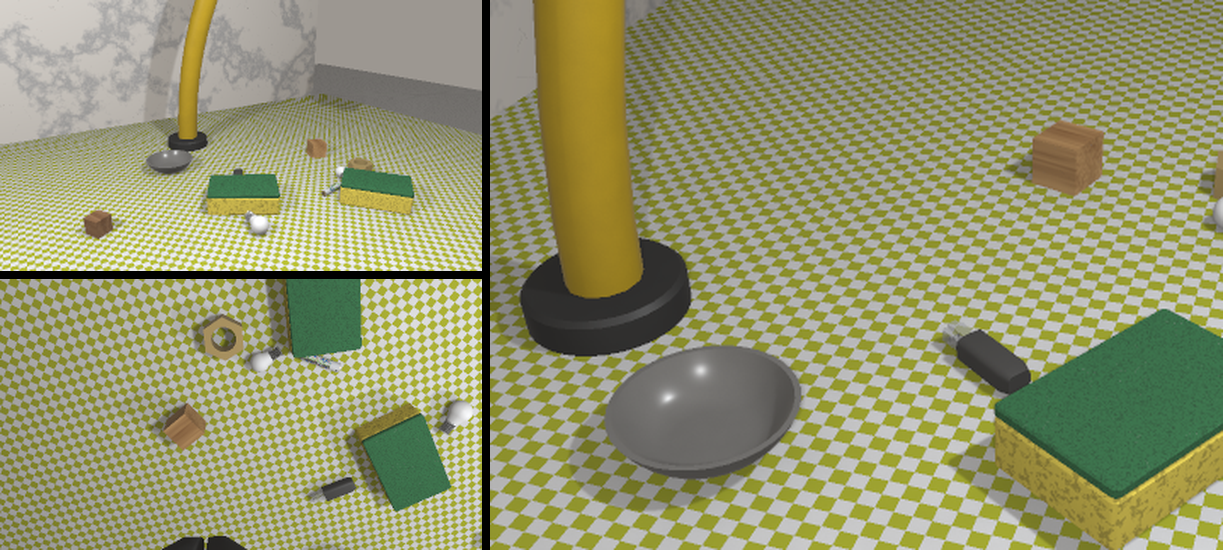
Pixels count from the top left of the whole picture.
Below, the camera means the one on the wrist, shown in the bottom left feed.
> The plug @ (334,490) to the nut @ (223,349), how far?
Roughly 21.9 cm in a straight line.
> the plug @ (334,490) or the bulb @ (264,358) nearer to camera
Looks like the bulb.
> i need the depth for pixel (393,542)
The depth is 52.7 cm.
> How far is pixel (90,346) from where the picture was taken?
I'd estimate 41.1 cm.
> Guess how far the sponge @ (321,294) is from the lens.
Maybe 35.9 cm.
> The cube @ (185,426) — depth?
It's about 41.6 cm away.
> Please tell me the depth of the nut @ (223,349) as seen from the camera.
Maybe 40.3 cm.
